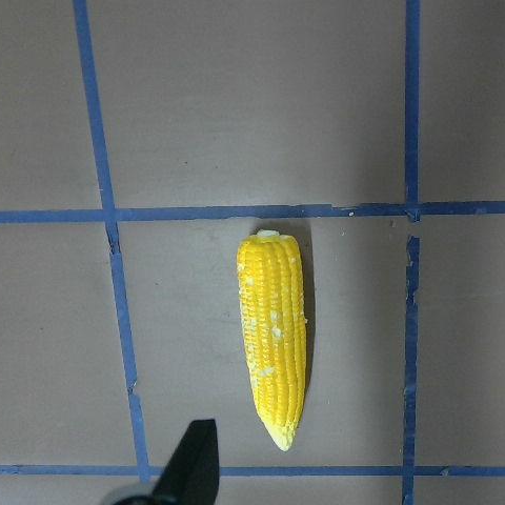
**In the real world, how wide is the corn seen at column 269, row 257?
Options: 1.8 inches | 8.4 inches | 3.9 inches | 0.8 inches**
1.8 inches

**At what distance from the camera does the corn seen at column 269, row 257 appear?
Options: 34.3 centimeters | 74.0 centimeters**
34.3 centimeters

